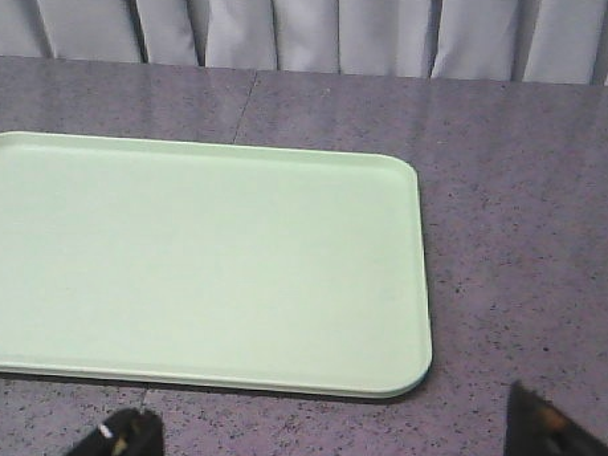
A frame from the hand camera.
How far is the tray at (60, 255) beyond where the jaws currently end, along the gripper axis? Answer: 0.332 m
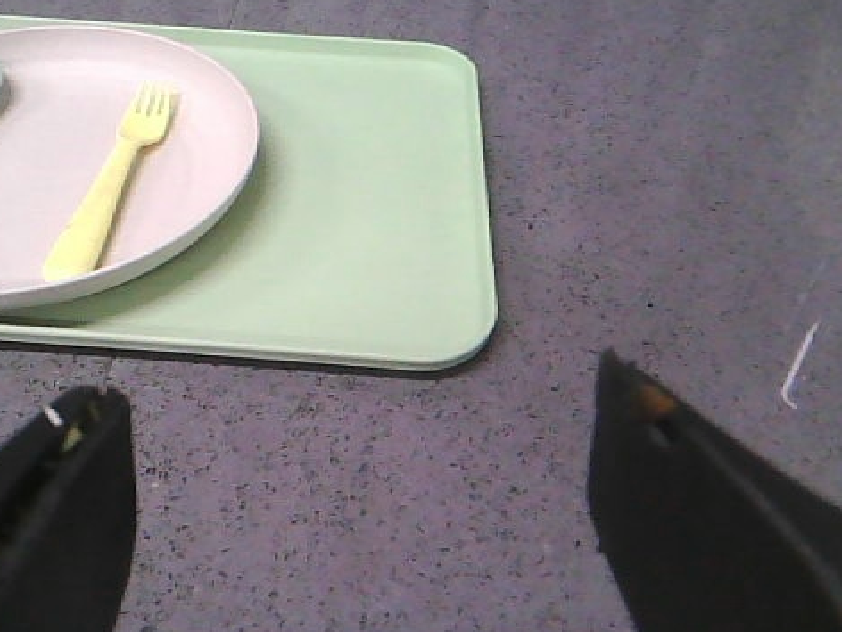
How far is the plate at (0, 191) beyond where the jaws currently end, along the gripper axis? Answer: 0.326 m
